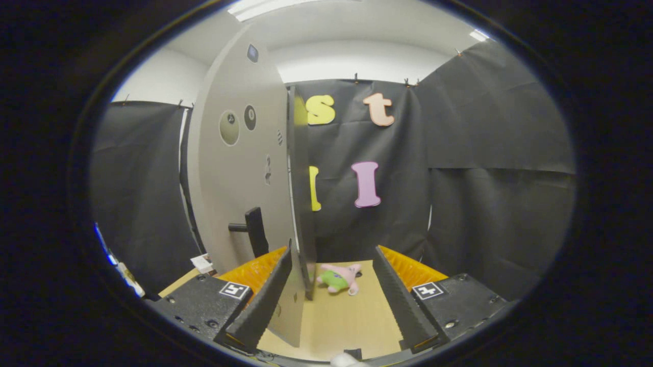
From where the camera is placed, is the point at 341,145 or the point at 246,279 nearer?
the point at 246,279

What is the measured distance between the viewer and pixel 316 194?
3.357ft

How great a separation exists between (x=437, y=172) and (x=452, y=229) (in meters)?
0.408

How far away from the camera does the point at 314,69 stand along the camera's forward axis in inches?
38.89

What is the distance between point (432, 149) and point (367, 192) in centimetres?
53.7

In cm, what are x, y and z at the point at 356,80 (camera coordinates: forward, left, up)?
(94.8, -18.2, 87.6)

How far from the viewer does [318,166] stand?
1.007m

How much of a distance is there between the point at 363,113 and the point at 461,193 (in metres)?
0.816

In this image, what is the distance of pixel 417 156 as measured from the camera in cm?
94.7

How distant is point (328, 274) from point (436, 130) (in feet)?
3.607

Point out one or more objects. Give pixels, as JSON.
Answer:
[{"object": "light wooden floor", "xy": [347, 321]}]

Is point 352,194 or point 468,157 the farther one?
point 352,194

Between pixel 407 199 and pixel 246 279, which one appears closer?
pixel 246 279

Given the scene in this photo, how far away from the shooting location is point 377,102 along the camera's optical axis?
3.104 feet

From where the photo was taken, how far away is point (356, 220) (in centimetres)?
102.7

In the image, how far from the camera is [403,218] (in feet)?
3.274

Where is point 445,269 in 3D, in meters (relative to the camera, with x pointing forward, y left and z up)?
(0.704, -0.719, -0.611)

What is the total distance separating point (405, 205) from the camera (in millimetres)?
989
